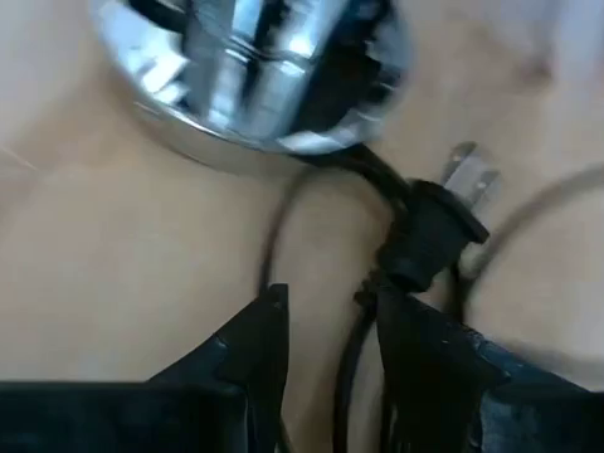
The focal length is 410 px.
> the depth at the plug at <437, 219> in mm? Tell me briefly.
The depth at the plug at <437, 219> is 124 mm.
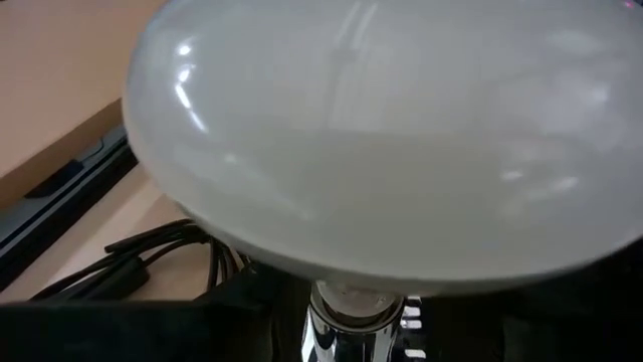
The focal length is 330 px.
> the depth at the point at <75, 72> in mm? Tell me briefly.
The depth at the point at <75, 72> is 415 mm.
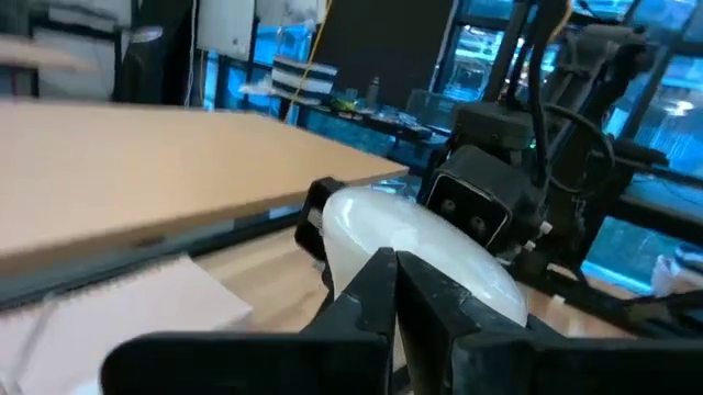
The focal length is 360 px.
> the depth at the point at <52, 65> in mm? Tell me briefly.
The depth at the point at <52, 65> is 1738 mm.
